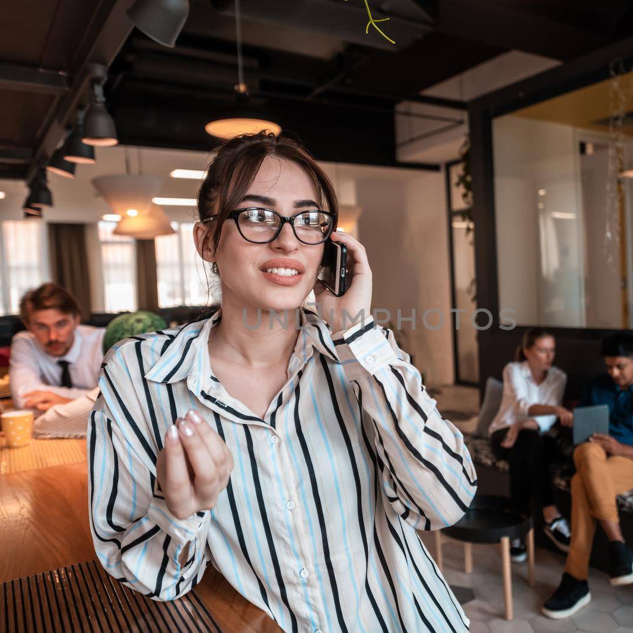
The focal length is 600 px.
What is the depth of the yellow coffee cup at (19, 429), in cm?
207.8
